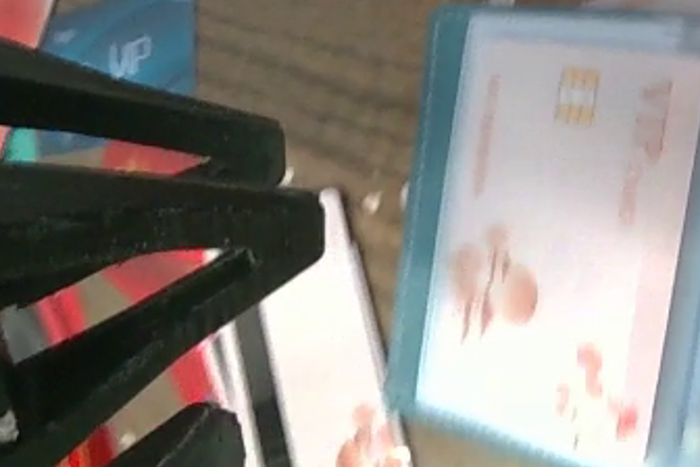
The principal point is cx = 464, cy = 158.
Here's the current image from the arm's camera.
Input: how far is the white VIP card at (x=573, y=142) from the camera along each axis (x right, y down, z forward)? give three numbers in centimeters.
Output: (2.4, -0.3, 17.6)
